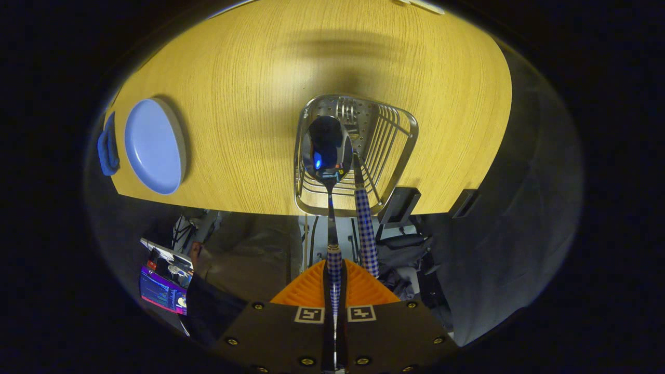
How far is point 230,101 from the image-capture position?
15.5 centimetres

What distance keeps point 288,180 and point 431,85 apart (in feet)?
0.866

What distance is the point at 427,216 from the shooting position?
44.84 inches

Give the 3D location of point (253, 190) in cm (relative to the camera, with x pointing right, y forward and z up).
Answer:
(-13.9, 25.9, 0.6)

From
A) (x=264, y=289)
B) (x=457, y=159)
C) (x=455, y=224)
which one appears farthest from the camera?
(x=455, y=224)

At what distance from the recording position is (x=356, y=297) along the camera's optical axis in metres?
0.082

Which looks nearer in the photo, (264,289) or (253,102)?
(253,102)

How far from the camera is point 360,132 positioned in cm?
19.5

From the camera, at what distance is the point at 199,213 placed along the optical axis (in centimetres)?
120.6

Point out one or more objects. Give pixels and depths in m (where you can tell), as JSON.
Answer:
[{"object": "wooden table", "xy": [249, 83], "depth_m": 0.143}, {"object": "lit screen", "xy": [163, 293]}, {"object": "spoon", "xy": [327, 150]}, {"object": "fork", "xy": [364, 228], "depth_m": 0.137}, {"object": "pale blue plate", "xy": [154, 145]}, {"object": "wire cutlery holder", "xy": [403, 137]}]

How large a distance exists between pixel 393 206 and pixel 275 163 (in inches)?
8.26

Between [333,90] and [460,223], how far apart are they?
97.3 cm

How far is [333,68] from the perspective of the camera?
0.144 m

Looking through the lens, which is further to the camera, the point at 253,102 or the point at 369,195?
the point at 369,195

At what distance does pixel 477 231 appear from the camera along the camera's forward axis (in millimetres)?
556

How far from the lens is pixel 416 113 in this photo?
0.609ft

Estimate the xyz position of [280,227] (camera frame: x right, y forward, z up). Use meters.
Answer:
(-0.180, 0.512, -0.122)

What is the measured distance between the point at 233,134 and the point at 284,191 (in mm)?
130
